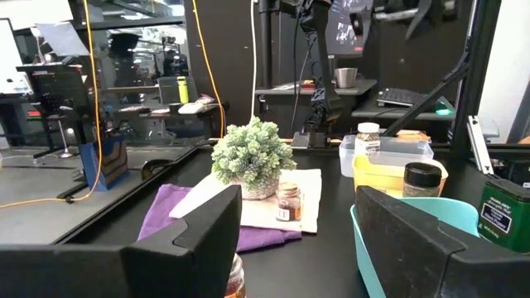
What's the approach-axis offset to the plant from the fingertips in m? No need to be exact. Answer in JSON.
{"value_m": 0.32}
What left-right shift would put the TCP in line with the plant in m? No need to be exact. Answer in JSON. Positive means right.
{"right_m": -0.04}
